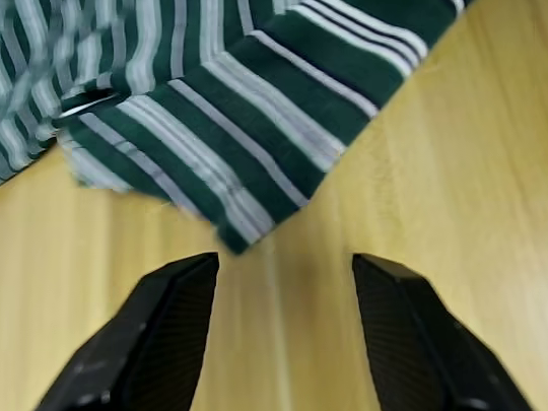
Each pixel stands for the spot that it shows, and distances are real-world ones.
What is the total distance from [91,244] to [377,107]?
0.156m

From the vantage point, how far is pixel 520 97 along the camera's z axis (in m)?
0.107

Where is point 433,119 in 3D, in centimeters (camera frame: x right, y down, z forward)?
(5.9, -3.2, 11.5)

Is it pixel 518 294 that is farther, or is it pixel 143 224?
pixel 143 224

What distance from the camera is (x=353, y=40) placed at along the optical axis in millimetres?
124

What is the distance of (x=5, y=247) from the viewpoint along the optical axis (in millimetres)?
196

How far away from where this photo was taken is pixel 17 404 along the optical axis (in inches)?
6.45

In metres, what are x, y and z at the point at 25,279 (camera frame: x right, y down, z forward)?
(-0.147, 0.044, 0.183)

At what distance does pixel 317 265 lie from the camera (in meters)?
0.118

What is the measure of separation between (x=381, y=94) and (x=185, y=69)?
0.095 metres

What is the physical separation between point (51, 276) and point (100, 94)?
10.5 cm

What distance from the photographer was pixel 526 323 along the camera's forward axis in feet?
0.302

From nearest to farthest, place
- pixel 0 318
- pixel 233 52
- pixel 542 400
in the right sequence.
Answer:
pixel 542 400
pixel 233 52
pixel 0 318

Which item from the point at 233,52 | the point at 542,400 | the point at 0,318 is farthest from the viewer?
the point at 0,318

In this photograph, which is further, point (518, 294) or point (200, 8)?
point (200, 8)

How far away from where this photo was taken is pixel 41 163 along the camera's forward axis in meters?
0.196

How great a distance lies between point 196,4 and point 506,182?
15.8 centimetres

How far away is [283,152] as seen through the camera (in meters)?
0.126

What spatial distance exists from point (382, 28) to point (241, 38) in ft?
0.201

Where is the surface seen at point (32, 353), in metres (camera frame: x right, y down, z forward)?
(-0.134, 0.082, 0.167)

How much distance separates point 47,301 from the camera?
172 millimetres

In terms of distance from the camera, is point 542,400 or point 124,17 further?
point 124,17

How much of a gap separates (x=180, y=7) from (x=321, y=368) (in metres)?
0.180
